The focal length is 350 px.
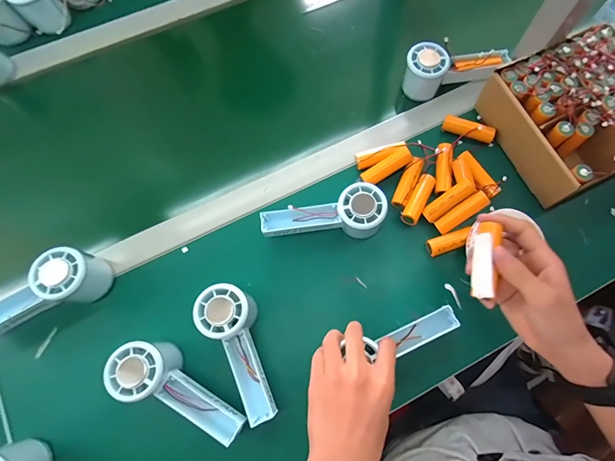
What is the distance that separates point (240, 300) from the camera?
15.30 inches

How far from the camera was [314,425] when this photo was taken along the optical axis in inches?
11.84

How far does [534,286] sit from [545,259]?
31 millimetres

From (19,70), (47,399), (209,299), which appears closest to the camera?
(209,299)

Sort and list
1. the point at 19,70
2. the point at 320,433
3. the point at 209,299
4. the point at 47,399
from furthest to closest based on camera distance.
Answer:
the point at 19,70, the point at 47,399, the point at 209,299, the point at 320,433

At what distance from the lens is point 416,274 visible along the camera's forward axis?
43.8cm

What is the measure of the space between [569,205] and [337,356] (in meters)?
0.39

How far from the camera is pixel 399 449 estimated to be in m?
0.43

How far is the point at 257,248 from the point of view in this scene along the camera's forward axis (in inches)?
18.05

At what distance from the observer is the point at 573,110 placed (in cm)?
39.0

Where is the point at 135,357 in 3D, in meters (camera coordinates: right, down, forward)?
(-0.175, 0.132, 0.383)

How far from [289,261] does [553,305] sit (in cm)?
29.7

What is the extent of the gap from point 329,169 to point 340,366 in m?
0.26

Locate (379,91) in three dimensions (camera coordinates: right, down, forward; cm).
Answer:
(19.4, -36.8, 89.6)

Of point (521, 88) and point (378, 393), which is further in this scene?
point (521, 88)

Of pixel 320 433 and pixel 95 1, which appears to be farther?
pixel 95 1

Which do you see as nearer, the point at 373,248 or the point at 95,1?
the point at 373,248

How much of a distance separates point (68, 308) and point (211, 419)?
22.9 centimetres

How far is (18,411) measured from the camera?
16.99 inches

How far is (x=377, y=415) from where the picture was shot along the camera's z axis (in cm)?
29.8

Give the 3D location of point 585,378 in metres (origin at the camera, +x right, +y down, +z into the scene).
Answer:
(0.253, 0.134, 0.285)

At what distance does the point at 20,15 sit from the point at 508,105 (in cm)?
69.9

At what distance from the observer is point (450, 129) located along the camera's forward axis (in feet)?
1.54
